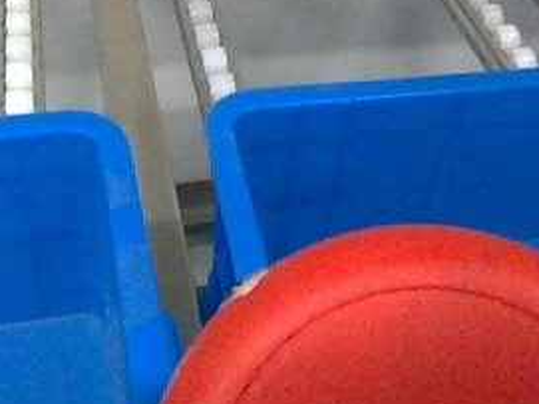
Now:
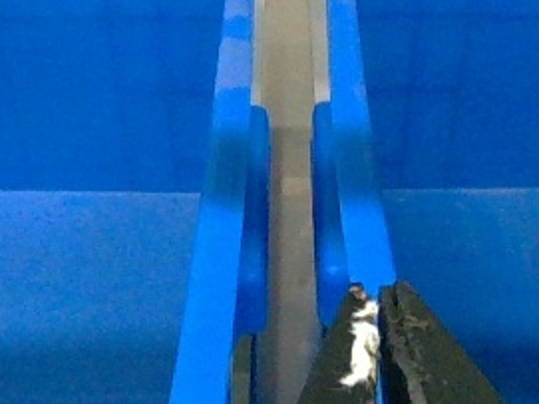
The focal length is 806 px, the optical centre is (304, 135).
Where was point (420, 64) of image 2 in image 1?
[296, 182]
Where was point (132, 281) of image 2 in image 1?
out of view
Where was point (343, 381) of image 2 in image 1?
on the gripper
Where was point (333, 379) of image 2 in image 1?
on the gripper
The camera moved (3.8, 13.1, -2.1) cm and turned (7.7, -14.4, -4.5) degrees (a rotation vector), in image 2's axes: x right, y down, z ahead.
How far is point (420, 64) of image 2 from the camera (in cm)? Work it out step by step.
Match in image 1: (296, 182)
Lens distortion: small
Corrected for the turn = (296, 182) rotated by (-7.7, 14.4, 4.5) degrees = (496, 303)
Disparity in y = 303 - 64 = 239 px
Pixels from centre = 303 - 135 = 168 px
Depth = (focal length * move down - pixels from centre * move ahead) / disparity = (806 * 13.1 - 168 * (-2.1)) / 239 = (10558.6 - (-352.8)) / 239 = 10911.4 / 239 = 45.7 cm
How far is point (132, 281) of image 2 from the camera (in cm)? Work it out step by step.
Match in image 1: out of view, so can't triangulate
Depth by eye ≈ 45.2 cm
